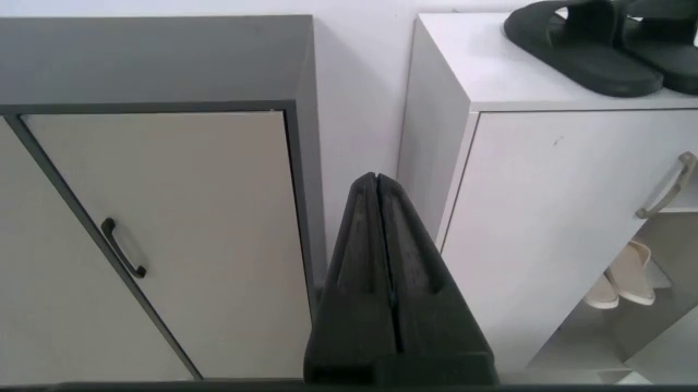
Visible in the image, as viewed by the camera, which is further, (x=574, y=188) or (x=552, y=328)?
(x=552, y=328)

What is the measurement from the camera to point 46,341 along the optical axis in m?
0.649

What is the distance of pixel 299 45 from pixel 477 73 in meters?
0.211

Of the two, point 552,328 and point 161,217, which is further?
point 552,328

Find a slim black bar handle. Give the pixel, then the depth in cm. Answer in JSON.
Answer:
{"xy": [117, 247], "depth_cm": 45.3}

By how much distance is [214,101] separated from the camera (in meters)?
0.328

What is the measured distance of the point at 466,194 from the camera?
0.422 metres

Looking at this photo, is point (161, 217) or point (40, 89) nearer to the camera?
point (40, 89)

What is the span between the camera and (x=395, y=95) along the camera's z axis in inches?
25.54

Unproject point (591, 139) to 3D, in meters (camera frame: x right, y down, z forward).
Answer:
(0.262, -0.067, 0.373)

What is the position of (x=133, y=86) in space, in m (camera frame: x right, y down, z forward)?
(-0.205, -0.113, 0.345)

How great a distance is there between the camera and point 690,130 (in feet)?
1.219

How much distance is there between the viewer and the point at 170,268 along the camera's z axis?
503 mm

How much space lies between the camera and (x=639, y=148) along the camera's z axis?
386 mm

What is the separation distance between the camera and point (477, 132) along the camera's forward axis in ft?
1.185

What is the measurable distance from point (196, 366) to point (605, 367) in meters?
0.913

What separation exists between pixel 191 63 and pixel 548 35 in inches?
16.14

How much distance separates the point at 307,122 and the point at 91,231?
30.2cm
